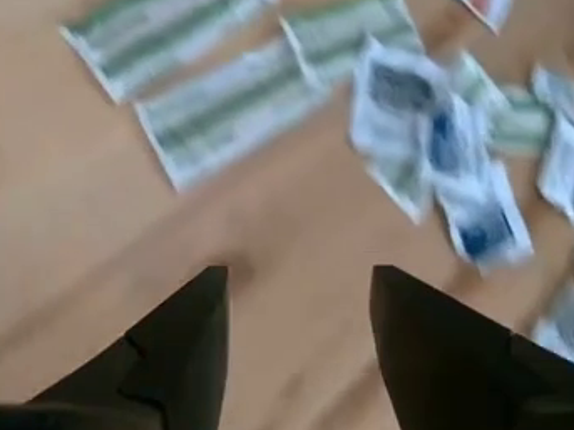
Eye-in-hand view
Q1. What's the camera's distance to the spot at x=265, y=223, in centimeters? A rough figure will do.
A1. 22

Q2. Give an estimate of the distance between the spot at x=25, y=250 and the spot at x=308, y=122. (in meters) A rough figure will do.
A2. 0.13

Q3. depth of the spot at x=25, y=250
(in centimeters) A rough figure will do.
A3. 17

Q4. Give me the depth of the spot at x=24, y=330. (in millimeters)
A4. 169

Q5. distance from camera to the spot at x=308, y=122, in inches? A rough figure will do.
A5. 9

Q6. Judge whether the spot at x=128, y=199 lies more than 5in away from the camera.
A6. yep

